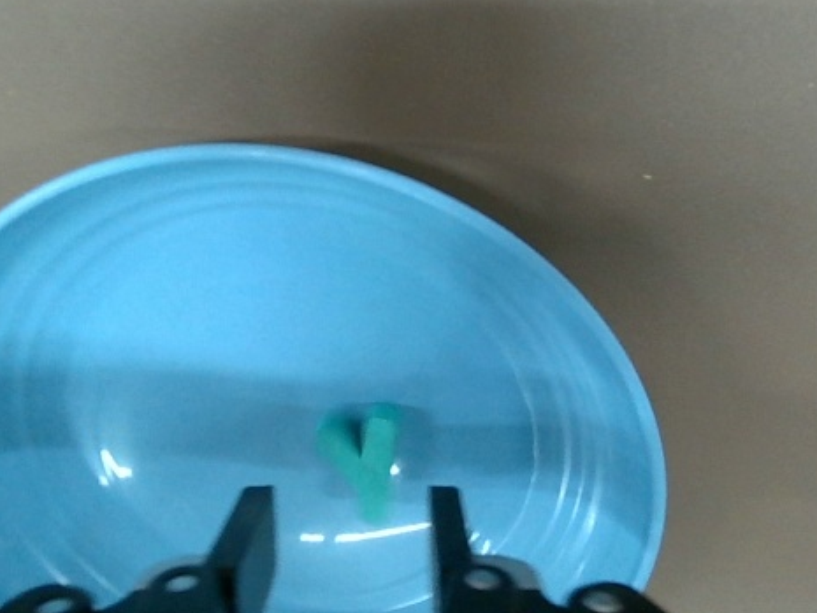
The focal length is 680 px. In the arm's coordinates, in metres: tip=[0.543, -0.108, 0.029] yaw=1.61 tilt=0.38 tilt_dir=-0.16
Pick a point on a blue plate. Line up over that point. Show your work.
Blue plate: at (53, 348)
Where the gripper would land: (360, 459)
Gap right in the picture ≈ -0.080 m
Gap up in the picture ≈ 0.032 m
Picture right, in the arm's axes = (cos(yaw), sin(yaw)) = (cos(1.61), sin(1.61)) = (-0.039, 0.999)
Picture up, in the arm's axes = (-sin(yaw), cos(yaw)) = (-0.999, -0.039)
Move = gap right · picture right + gap up · picture up = -0.080 · (-0.039, 0.999) + 0.032 · (-0.999, -0.039) = (-0.029, -0.081) m
Target = tip + move = (0.543, -0.108) + (-0.029, -0.081) = (0.514, -0.189) m
Distance to move = √((-0.029)² + (-0.081)²) = 0.086 m
Lined up before the move (within 0.02 m)? 0.086 ≥ 0.02, so no
